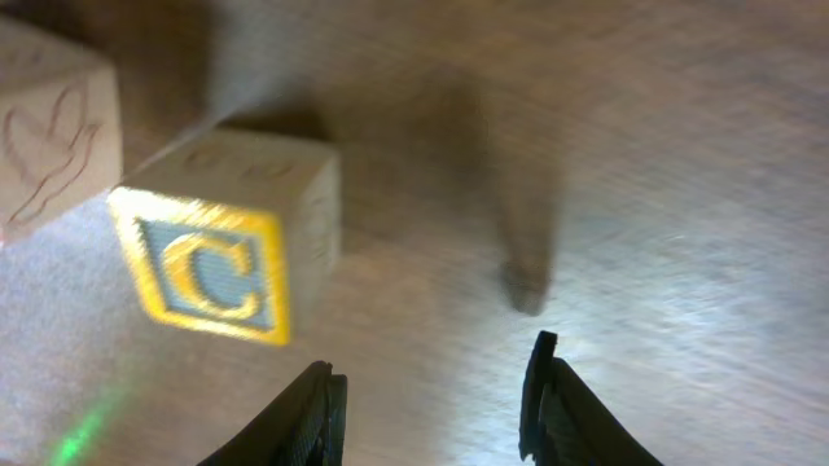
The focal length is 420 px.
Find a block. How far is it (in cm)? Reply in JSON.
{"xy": [226, 214], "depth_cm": 7.1}
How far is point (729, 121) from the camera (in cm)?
7.3
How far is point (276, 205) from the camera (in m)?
0.073
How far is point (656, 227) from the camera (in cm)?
8.6
